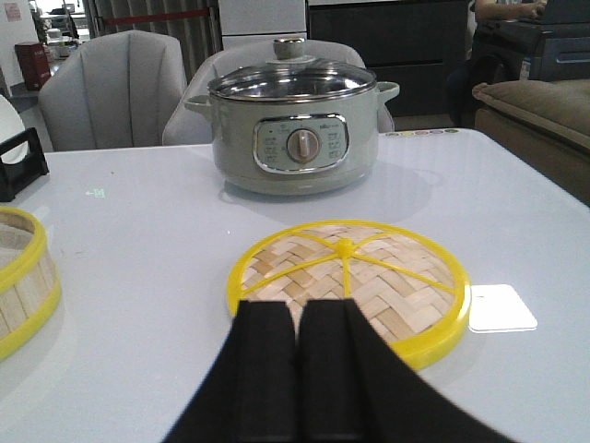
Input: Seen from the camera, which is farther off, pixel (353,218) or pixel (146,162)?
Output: pixel (146,162)
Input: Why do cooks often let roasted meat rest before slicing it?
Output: Resting helps the meat keep more of its juices when it is cut.
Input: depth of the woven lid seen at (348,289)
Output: around 37.4 centimetres
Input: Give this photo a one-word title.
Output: Tabletop
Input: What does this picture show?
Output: A robot gripper's dark fingers reach over a white table holding a round woven lid with a yellow rim, part of a woven basket and a large electric pot, with chairs behind.
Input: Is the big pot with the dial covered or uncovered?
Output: The pot is covered with a lid.
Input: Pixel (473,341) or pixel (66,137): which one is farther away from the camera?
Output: pixel (66,137)
